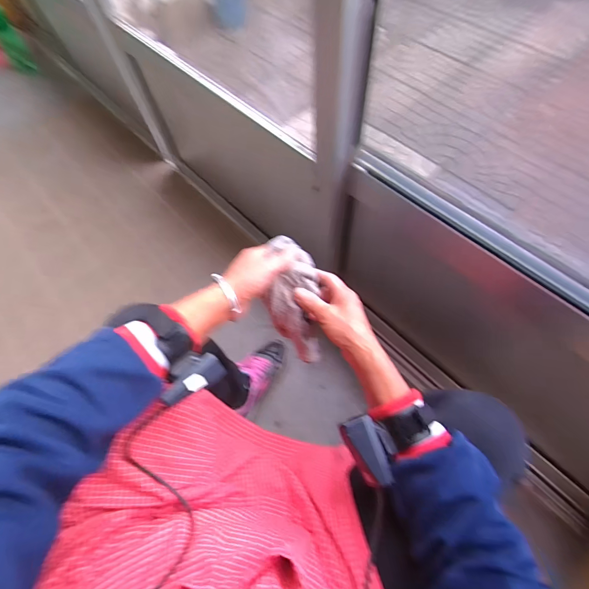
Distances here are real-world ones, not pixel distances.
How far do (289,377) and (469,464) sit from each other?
0.56 meters

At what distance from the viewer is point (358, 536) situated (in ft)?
1.21

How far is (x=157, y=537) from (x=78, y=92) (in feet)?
5.95

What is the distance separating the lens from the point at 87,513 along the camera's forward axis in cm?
34.4

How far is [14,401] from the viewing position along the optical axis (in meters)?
0.24

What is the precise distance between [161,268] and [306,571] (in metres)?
0.87

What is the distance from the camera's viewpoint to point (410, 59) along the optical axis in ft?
6.48

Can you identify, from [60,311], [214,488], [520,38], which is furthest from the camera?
[520,38]

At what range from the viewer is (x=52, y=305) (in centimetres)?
97.9

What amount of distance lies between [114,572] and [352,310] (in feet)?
1.18

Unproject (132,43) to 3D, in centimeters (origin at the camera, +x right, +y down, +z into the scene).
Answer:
(-40.1, -62.1, 81.4)

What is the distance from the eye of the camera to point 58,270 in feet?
3.36

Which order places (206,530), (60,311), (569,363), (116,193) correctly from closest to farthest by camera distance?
(206,530) < (569,363) < (60,311) < (116,193)

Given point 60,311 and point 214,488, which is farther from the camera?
point 60,311

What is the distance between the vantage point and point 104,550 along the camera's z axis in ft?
1.10

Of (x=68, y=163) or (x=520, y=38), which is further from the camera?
(x=520, y=38)

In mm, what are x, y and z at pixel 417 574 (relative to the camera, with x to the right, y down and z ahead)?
(112, 255, 296)

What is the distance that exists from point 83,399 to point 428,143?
184.3 cm

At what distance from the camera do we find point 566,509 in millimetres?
699

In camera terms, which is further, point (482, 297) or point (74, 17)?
point (74, 17)

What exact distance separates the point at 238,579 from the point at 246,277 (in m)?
0.31

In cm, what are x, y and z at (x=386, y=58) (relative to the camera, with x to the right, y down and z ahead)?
(56.0, -143.2, 199.8)

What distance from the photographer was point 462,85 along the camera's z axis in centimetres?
186.5
